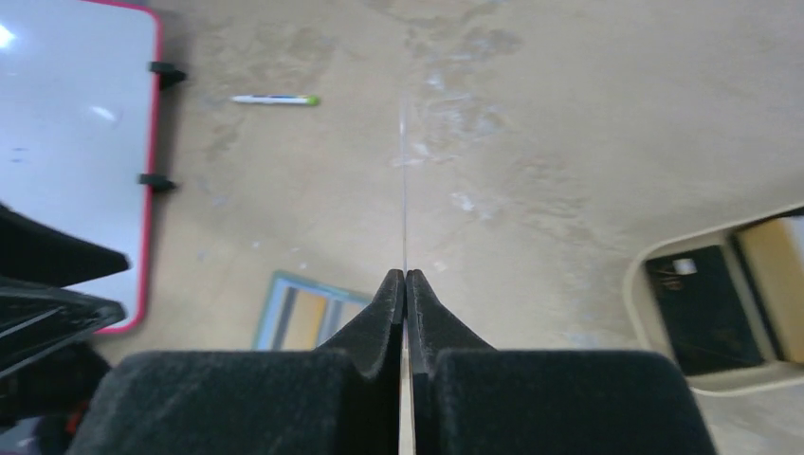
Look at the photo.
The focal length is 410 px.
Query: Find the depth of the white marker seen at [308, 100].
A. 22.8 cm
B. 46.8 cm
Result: B
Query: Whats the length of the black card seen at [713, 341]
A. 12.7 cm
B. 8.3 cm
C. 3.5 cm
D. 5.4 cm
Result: B
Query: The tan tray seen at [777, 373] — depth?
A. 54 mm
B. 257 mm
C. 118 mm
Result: B
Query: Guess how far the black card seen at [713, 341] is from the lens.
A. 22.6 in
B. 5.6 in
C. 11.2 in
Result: C
